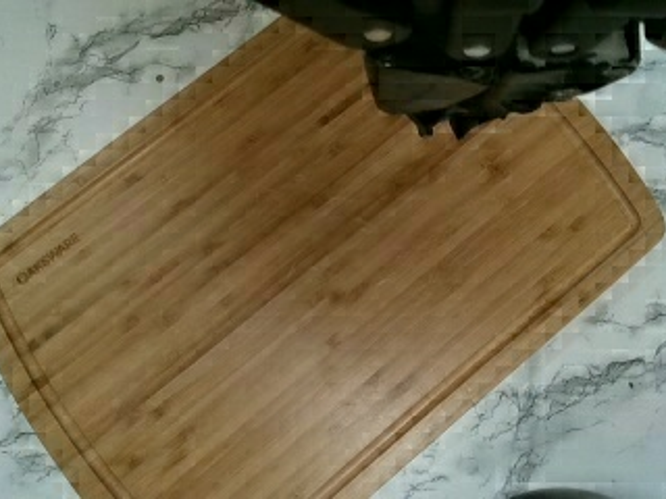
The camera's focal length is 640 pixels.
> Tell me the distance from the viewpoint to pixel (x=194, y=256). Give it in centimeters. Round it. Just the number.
43
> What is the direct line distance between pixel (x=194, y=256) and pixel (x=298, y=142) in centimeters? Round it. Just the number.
11
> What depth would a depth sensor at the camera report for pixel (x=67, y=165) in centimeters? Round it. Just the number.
47
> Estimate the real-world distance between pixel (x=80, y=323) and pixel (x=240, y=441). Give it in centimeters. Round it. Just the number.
13
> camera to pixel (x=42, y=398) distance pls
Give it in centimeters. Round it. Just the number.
42
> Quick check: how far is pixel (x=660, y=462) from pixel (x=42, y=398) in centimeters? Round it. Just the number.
40
